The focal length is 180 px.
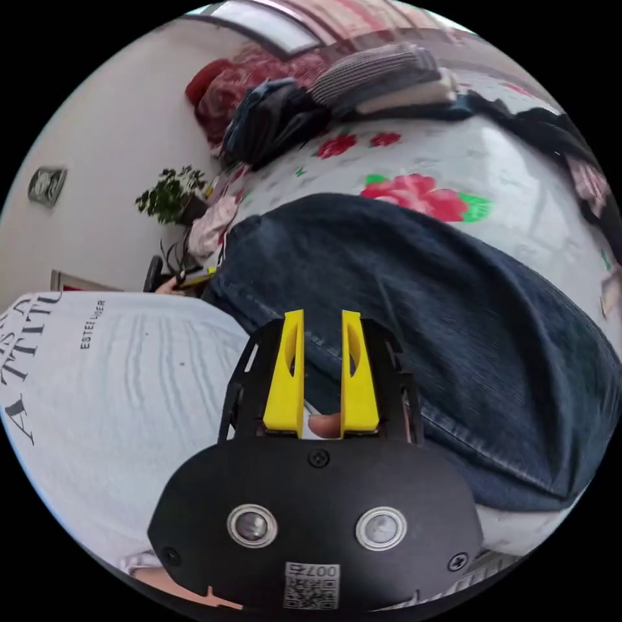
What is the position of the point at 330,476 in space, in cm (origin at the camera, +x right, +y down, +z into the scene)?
(0.5, 4.4, 3.9)

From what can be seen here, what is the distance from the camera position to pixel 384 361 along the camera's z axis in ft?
0.26

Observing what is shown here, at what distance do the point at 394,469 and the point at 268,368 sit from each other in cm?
6.4

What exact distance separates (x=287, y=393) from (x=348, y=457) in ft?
0.12

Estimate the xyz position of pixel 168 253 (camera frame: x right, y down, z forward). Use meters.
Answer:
(-1.183, -0.515, 1.157)

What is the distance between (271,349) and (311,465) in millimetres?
59

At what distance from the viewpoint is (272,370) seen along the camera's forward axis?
0.08 m

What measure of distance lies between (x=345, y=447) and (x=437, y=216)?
35.5 centimetres

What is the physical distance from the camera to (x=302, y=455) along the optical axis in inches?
1.74

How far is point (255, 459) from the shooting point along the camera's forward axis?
0.141 ft

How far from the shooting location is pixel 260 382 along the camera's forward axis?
7.4 cm

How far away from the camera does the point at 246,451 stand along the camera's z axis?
1.76 inches

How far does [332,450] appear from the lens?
0.04 metres

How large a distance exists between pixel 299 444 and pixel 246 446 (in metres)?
0.02

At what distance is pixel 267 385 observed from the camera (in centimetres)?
7.3

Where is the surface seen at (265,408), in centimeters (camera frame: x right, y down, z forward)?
(-1.8, 3.6, 6.4)

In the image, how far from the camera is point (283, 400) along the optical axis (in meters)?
0.07
